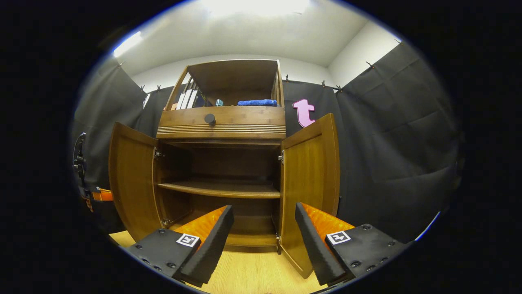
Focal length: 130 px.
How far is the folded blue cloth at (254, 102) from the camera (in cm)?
59.1
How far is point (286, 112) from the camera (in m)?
1.031
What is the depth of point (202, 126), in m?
0.478
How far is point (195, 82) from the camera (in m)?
0.793
